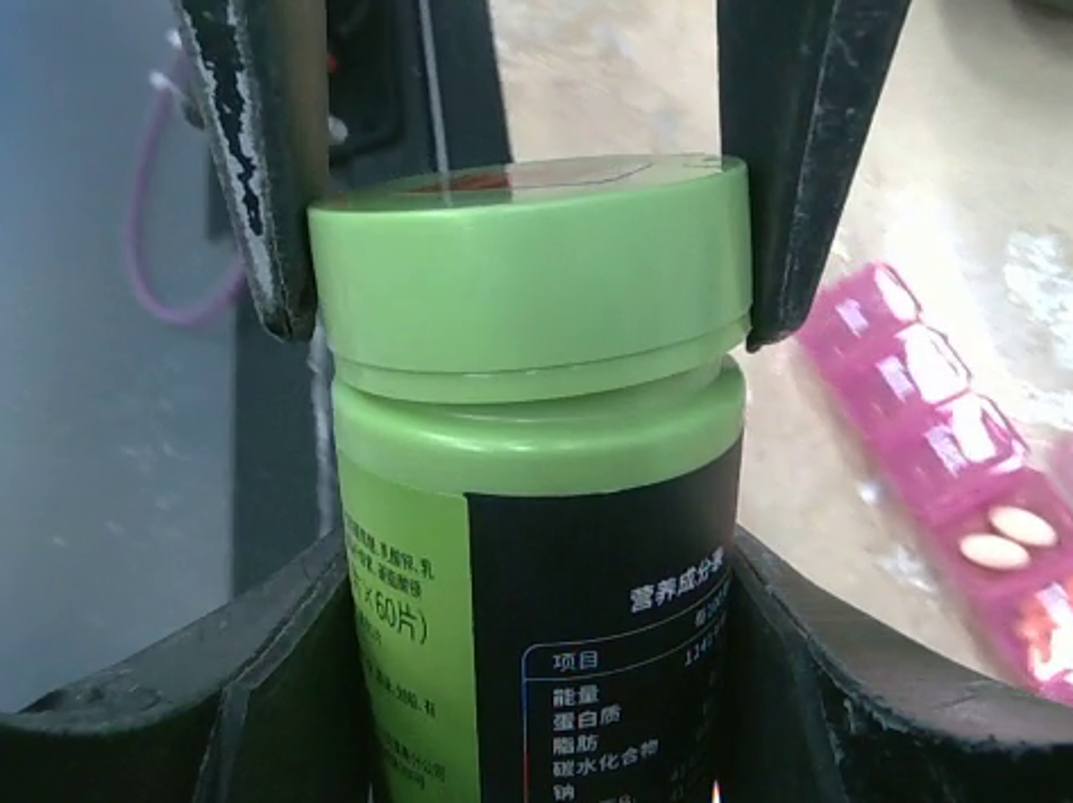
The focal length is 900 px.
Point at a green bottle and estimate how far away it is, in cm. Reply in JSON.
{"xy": [538, 318], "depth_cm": 8.1}
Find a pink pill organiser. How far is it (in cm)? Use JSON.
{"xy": [1062, 618], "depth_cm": 25.4}
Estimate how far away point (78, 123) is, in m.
0.54
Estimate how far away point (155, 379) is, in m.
0.43
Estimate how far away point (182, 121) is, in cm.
49.9
